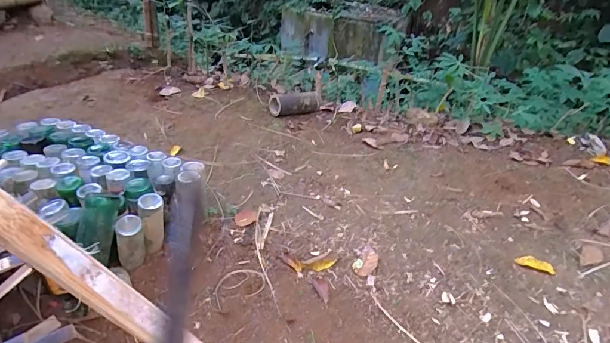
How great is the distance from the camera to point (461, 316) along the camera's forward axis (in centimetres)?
96.9

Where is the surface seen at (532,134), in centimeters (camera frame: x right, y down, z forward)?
(114.2, -18.5, 191.9)

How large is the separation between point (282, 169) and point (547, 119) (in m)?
1.713

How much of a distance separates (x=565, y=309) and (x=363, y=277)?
0.531 m

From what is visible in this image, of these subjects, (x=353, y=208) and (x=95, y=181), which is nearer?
(x=95, y=181)

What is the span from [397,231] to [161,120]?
1176 mm

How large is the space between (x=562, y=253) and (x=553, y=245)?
0.036 m

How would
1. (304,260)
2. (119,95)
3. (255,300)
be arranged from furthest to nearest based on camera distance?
(119,95), (304,260), (255,300)

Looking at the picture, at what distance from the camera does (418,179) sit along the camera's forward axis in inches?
58.72

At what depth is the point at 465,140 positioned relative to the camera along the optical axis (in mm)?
1855

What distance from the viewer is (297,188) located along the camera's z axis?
1384 millimetres

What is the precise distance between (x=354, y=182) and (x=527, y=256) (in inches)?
23.82

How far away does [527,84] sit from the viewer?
2.405m

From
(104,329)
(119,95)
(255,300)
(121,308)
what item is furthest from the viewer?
(119,95)

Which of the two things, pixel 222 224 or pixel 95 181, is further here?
pixel 222 224

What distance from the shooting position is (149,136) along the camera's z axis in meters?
1.577

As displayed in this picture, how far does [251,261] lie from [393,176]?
0.705 meters

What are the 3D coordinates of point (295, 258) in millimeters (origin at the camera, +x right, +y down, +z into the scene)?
(-26, 246, 1074)

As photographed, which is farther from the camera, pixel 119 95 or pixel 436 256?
pixel 119 95

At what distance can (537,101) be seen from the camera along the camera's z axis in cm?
234.0

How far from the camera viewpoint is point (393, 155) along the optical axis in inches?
65.01

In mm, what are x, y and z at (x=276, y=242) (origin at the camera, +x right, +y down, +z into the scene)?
(-84, 210, 1127)

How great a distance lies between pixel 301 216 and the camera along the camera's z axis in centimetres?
124.5
